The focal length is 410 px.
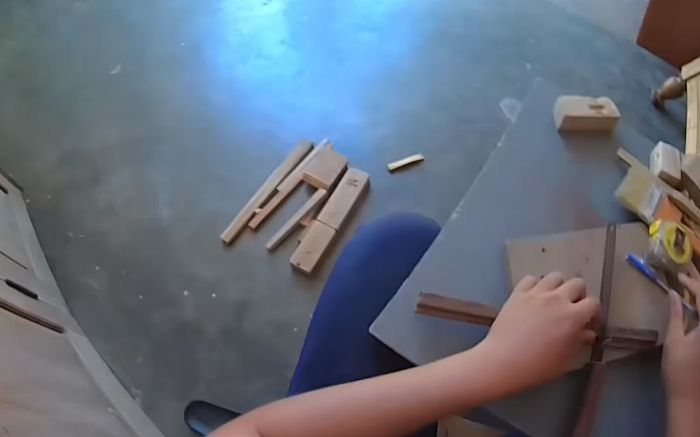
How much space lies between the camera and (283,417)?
1.055ft

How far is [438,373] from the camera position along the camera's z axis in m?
0.326

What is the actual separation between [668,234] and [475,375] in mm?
318

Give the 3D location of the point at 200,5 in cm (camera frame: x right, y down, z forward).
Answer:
(-62.6, -88.9, 147.9)

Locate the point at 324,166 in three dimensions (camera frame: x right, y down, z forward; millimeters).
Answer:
(-65, -134, 1049)

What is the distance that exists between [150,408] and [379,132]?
938mm

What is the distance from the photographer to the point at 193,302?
933mm

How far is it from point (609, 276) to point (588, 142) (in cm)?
21.6

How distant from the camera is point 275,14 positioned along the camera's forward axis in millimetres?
1412

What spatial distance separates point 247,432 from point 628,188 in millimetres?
516

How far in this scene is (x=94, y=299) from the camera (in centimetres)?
92.3

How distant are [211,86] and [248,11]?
1.414 feet

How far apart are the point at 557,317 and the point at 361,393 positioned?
181 mm

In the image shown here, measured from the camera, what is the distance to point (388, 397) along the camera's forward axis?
1.052 feet

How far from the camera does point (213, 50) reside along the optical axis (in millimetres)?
1329

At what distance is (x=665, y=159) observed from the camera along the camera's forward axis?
0.455 m

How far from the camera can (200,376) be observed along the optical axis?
0.858 metres

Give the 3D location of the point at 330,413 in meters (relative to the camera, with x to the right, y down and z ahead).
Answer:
(-0.014, 0.165, 0.318)
